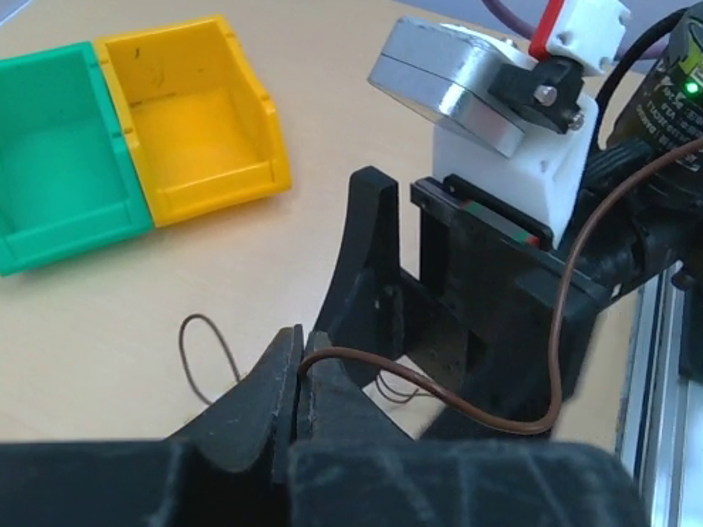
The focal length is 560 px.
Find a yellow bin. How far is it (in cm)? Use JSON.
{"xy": [196, 112], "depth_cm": 54.8}
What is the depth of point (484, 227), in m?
0.191
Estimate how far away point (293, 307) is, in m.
0.446
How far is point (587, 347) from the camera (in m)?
0.179
